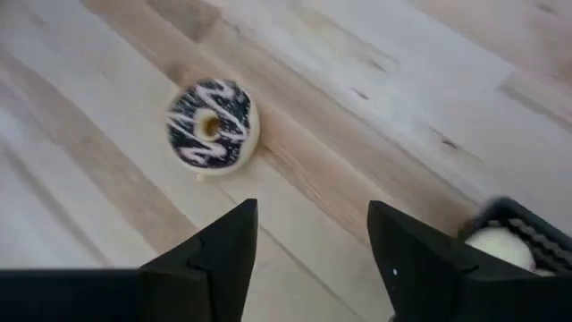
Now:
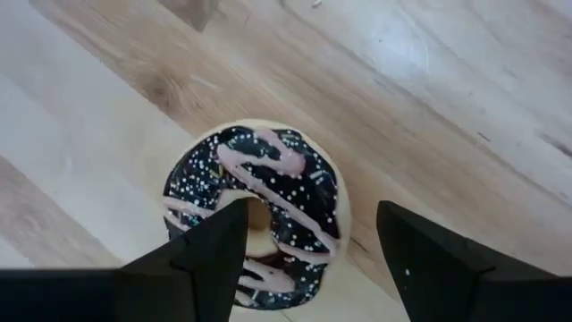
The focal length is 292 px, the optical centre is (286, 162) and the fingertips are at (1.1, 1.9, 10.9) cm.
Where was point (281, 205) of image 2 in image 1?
[222, 112]
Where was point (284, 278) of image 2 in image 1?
[221, 148]
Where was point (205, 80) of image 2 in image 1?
[199, 68]
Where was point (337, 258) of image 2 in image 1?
[248, 140]
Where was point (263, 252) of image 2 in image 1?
[213, 139]
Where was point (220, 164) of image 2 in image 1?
[197, 94]
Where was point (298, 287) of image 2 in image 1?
[228, 153]
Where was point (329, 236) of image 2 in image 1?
[243, 125]
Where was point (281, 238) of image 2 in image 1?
[221, 129]
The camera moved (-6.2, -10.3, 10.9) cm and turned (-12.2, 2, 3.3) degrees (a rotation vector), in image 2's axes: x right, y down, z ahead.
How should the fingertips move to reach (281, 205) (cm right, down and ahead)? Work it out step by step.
Match in image 1: (222, 112)
Lens distortion: small
Without the rotation = (222, 112) rotated by (12.2, -2, -3.3) degrees = (202, 48)
Disparity in y = 48 - 205 = -157 px
Pixels from centre = 48 - 162 = -114 px
Depth = (focal length * move down - pixels from centre * move ahead) / disparity = (292 * (-10.3) - (-114) * 10.9) / (-157) = (-3007.6 - (-1242.6)) / (-157) = -1765 / (-157) = 11.2 cm
Right of the camera = (x - centre x) * depth / focal length = (281 - 286) * 11.2 / 292 = -0.2 cm
Down from the camera = (y - centre y) * depth / focal length = (205 - 162) * 11.2 / 292 = 1.6 cm
From the fingertips = (right, down, depth) - fingertips = (-0.2, 1.6, 11.2) - (1.1, 1.9, 10.9) = (-1.3, -0.3, 0.3) cm
Is that point where the fingertips would close? yes
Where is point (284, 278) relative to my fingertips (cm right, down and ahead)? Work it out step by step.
Match in image 1: (221, 148)
Lens distortion: small
Without the rotation = (221, 148) rotated by (12.2, -2, -3.3) degrees = (205, 88)
Disparity in y = 88 - 278 = -190 px
Pixels from centre = 88 - 162 = -74 px
Depth = (focal length * move down - pixels from centre * move ahead) / disparity = (292 * (-10.3) - (-74) * 10.9) / (-190) = (-3007.6 - (-806.6)) / (-190) = -2201 / (-190) = 11.6 cm
Right of the camera = (x - centre x) * depth / focal length = (284 - 286) * 11.6 / 292 = -0.1 cm
Down from the camera = (y - centre y) * depth / focal length = (278 - 162) * 11.6 / 292 = 4.6 cm
From the fingertips = (right, down, depth) - fingertips = (-0.1, 4.6, 11.6) - (1.1, 1.9, 10.9) = (-1.2, 2.7, 0.7) cm
Is that point where the fingertips would close? no
